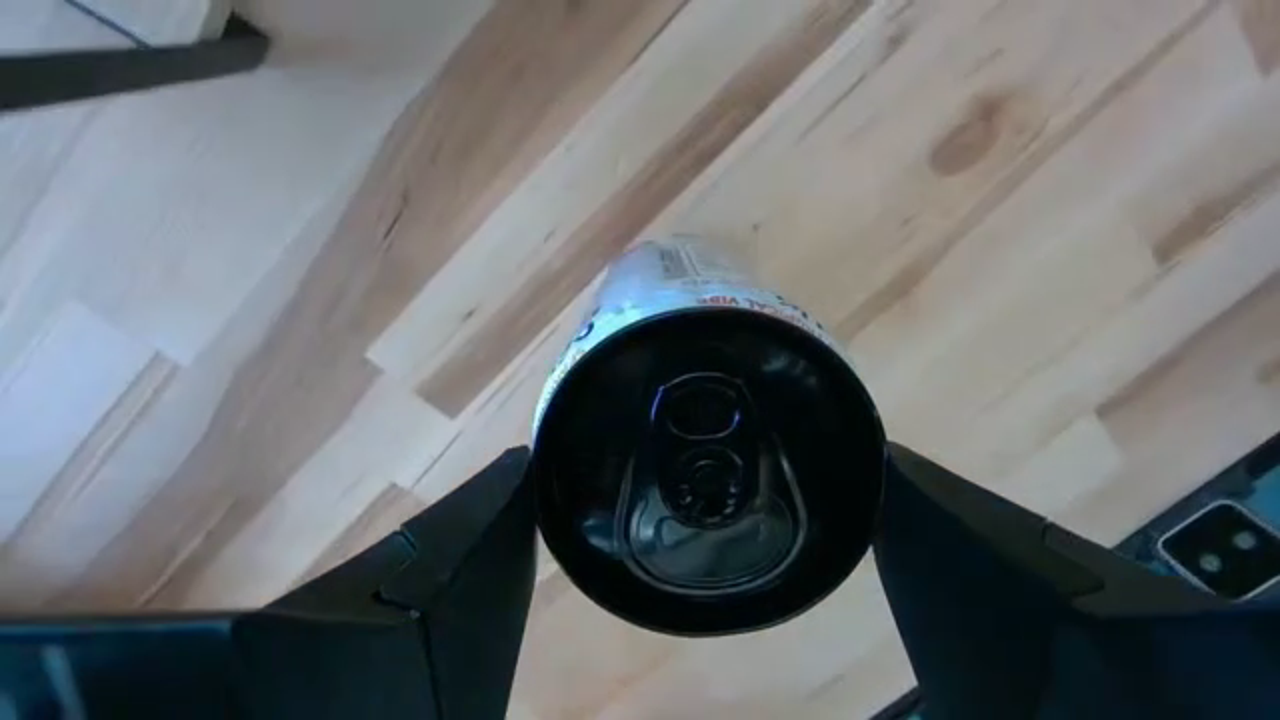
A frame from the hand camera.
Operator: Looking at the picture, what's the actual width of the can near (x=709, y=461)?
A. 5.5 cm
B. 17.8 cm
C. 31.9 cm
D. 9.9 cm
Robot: A. 5.5 cm
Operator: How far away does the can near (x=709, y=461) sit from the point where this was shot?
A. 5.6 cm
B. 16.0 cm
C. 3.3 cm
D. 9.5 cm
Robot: D. 9.5 cm
